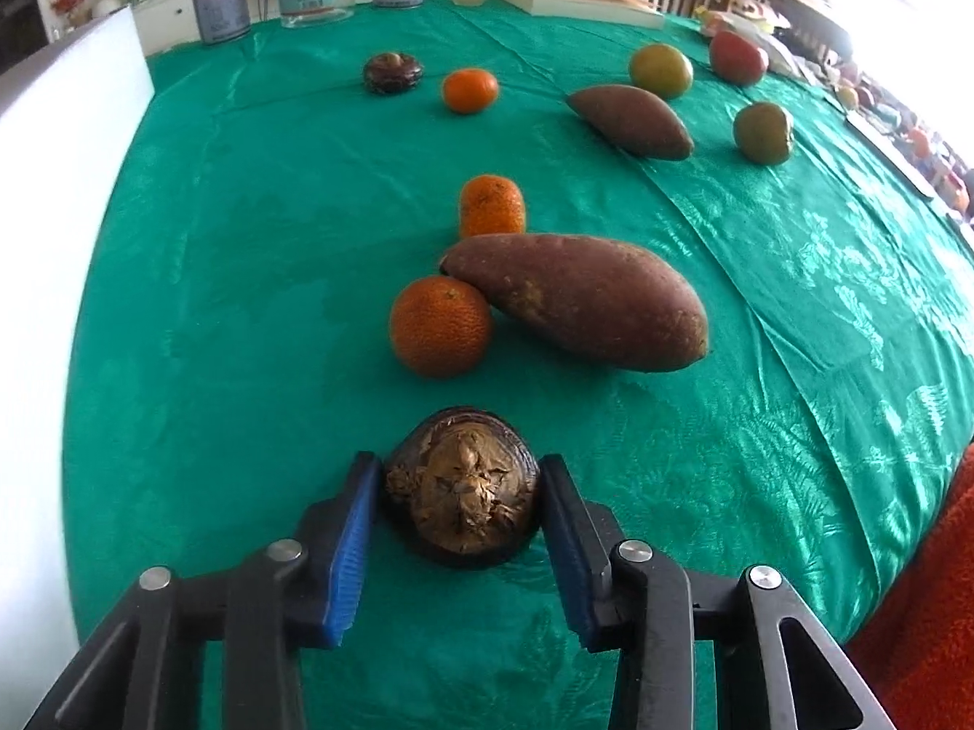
The dark wrinkled fruit at (463, 477): how wide? [meters] No need to be exact.
0.04
How wide do my fingers need to spread to hold the large sweet potato at (605, 299)? [meters] No need to be exact.
0.04
What's the as-the-crow-flies distance from the red apple at (738, 60) to the large sweet potato at (605, 299)? [meters] No need to be exact.
0.43
Depth to the red apple at (738, 60), please. [meters] No need to be exact.
0.33
